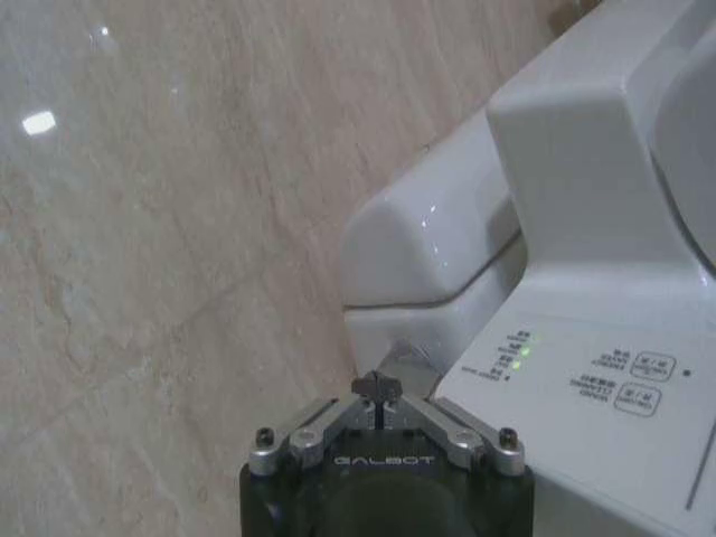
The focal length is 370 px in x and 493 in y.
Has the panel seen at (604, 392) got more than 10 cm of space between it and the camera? Yes.
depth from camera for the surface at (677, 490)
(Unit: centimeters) The surface at (677, 490) has a depth from the camera of 10.3 cm.
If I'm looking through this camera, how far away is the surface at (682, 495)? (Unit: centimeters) The photo places the surface at (682, 495) at a depth of 10.2 cm.
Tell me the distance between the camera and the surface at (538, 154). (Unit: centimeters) From where the picture was taken, the surface at (538, 154) is about 22.6 cm away.
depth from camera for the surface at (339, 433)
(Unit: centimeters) The distance between the lens and the surface at (339, 433) is 13.3 cm.
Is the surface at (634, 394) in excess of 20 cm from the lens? No.
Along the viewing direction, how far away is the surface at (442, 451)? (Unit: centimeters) Along the camera's viewing axis, the surface at (442, 451) is 12.5 cm out.
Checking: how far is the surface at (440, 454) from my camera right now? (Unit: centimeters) The depth of the surface at (440, 454) is 12.3 cm.
